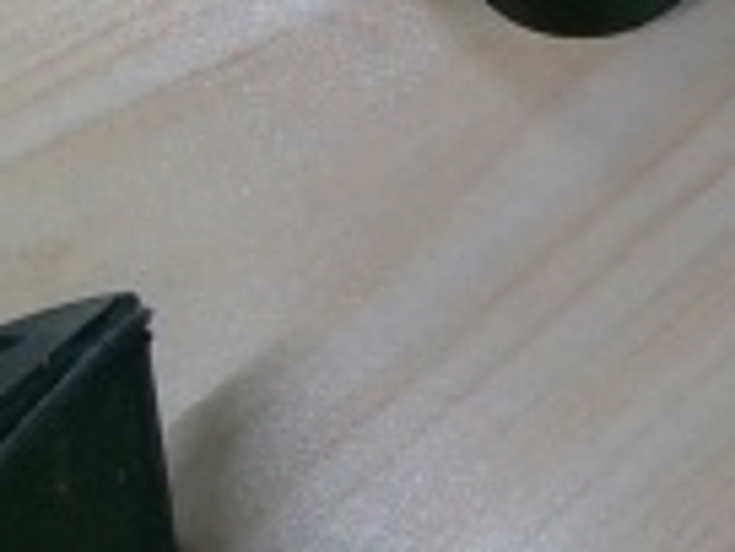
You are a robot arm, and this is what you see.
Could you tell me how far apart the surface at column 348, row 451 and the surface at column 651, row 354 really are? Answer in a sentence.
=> The straight-line distance between the surface at column 348, row 451 and the surface at column 651, row 354 is 2.7 centimeters.
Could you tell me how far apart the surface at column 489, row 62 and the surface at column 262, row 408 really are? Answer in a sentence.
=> The straight-line distance between the surface at column 489, row 62 and the surface at column 262, row 408 is 4.0 centimeters.
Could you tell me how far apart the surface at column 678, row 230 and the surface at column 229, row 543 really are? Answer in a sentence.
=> The straight-line distance between the surface at column 678, row 230 and the surface at column 229, row 543 is 4.8 centimeters.
